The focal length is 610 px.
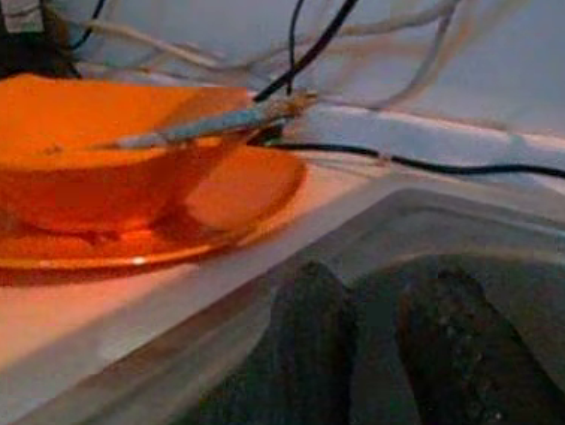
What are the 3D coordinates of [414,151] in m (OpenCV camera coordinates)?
(0.097, -0.044, 0.435)

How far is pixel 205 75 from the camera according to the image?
528 mm

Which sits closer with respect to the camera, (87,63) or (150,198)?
(150,198)

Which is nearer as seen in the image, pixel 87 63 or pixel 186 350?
pixel 186 350

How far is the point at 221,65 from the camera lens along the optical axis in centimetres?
51.1

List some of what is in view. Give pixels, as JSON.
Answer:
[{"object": "orange bowl", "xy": [57, 165]}]

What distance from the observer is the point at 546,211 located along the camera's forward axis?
13.97 inches

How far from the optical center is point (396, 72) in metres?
0.431

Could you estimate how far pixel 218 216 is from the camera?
32.3 centimetres

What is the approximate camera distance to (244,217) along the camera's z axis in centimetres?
31.8

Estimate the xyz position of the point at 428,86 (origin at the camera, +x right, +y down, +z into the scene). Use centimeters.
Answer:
(10.4, -8.9, 42.2)

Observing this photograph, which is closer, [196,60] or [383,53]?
[383,53]

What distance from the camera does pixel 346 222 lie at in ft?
1.122

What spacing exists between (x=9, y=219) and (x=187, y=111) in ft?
0.414

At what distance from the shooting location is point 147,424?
0.191 metres

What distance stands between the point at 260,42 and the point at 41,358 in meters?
0.331

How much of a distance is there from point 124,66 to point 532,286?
1.432 feet

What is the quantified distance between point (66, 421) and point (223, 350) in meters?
0.061
